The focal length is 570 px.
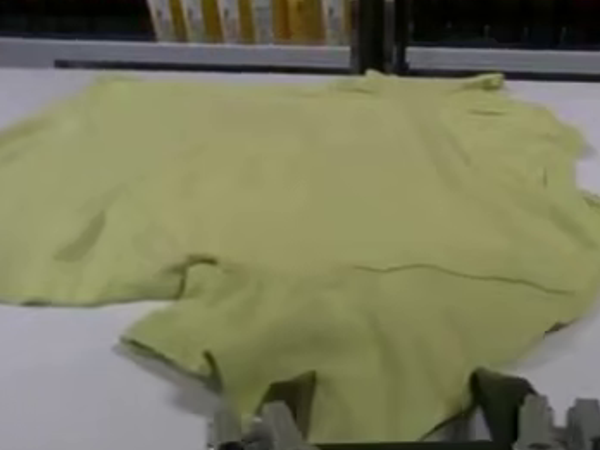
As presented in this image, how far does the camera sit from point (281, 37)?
121.7cm

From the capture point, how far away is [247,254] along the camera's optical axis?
0.345 meters

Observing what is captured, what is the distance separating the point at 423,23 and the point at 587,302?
0.954 meters

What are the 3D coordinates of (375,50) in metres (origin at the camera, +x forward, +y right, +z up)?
(1.079, 0.143, 0.322)

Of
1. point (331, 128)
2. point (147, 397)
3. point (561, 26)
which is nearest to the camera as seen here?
point (147, 397)

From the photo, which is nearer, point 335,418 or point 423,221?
point 335,418

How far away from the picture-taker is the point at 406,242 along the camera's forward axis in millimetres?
343

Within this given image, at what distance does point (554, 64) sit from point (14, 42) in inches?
43.70

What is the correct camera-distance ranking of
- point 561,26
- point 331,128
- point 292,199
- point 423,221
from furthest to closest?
point 561,26
point 331,128
point 292,199
point 423,221

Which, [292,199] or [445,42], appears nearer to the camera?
[292,199]

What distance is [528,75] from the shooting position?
1.188m

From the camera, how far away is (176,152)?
499 mm

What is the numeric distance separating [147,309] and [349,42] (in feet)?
3.180

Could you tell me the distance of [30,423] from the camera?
0.246 meters

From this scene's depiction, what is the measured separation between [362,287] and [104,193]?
9.02 inches

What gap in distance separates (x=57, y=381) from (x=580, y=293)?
0.259 meters

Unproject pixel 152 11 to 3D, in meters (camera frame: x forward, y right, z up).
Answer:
(1.258, -0.293, 0.434)

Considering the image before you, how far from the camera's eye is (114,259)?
0.351 metres

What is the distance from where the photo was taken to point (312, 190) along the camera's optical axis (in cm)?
41.6

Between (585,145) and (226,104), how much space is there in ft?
1.138

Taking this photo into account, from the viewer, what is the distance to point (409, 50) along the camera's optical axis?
1.110 meters

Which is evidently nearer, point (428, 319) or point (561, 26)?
point (428, 319)

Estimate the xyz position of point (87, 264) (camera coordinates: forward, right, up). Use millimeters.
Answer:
(351, -121, -24)
